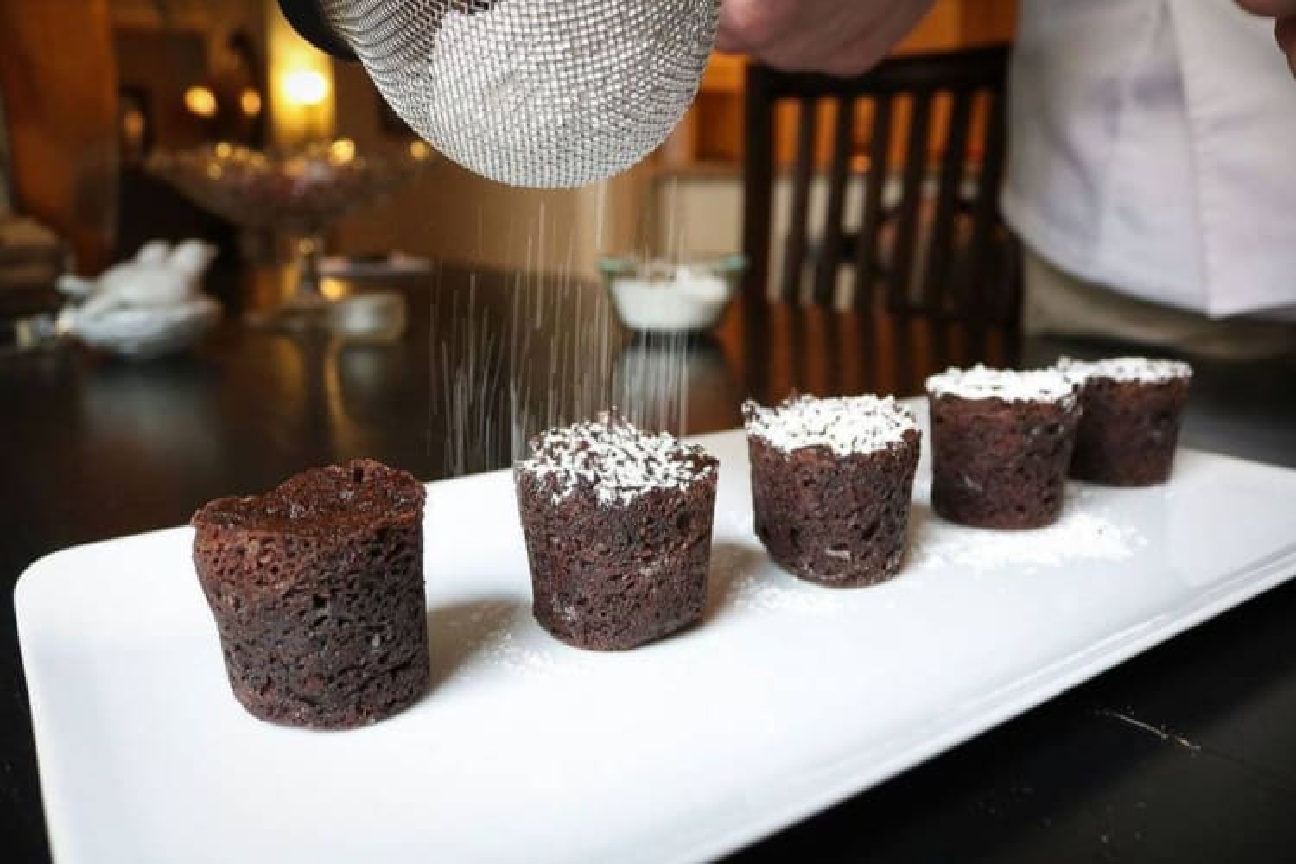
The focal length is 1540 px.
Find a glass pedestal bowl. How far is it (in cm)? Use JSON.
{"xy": [291, 194], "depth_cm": 135.5}
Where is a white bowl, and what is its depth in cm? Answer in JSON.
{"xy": [671, 292], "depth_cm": 124.4}
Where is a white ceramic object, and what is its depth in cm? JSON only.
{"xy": [144, 301], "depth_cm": 119.0}
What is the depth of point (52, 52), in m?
1.55
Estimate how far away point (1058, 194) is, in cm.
122.3
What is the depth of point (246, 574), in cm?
69.6
